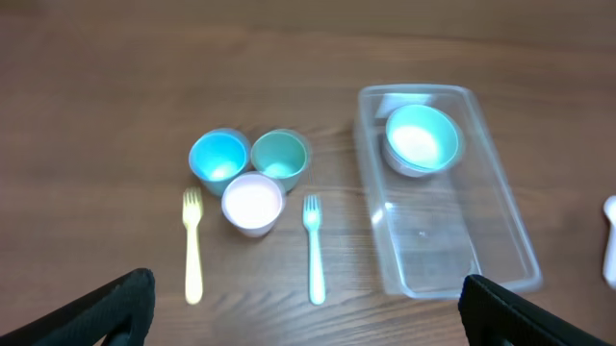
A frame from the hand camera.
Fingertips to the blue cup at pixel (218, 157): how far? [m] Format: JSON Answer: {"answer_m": 0.400}
